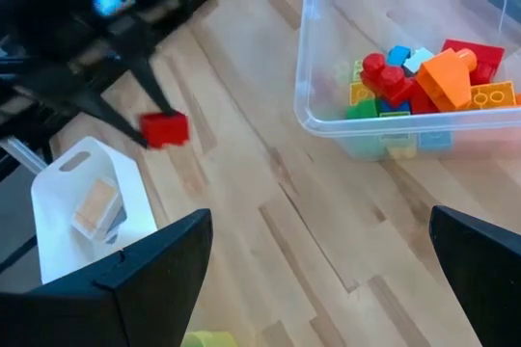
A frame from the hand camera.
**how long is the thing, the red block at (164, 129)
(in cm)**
3.5 centimetres

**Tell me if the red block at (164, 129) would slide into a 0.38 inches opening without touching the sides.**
no

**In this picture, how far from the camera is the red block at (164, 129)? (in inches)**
9.6 inches

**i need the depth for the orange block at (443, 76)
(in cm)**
33.3 centimetres

